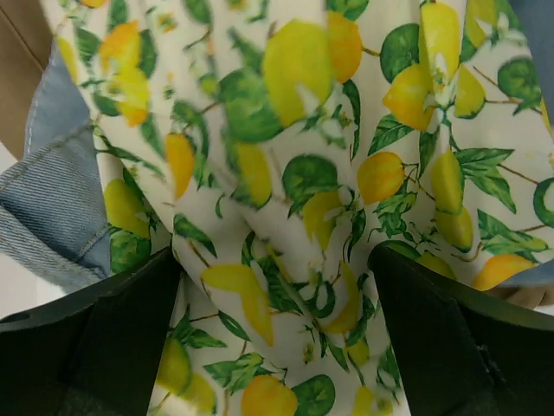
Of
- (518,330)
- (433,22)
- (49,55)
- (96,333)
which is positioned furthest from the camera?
(49,55)

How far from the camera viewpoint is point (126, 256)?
121 mm

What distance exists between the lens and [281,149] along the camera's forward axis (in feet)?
0.349

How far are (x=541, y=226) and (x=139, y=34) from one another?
15.3 cm

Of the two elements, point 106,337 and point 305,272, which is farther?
point 305,272

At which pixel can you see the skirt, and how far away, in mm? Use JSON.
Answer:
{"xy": [293, 104], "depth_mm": 103}

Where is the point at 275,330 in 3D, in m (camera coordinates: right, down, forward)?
(-0.002, 0.041, 0.116)

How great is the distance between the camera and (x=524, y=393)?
6.2cm

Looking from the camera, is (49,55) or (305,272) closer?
(305,272)

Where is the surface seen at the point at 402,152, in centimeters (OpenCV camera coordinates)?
(4.4, -2.2, 12.3)

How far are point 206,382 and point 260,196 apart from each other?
0.237 feet

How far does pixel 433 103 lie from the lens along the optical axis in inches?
4.53

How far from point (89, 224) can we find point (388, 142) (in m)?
0.124

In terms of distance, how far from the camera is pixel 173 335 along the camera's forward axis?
0.126 metres

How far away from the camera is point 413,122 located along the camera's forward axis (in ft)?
0.392

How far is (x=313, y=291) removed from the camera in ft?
0.390

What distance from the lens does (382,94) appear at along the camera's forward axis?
0.381ft

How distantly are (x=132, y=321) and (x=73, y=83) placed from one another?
0.122 m
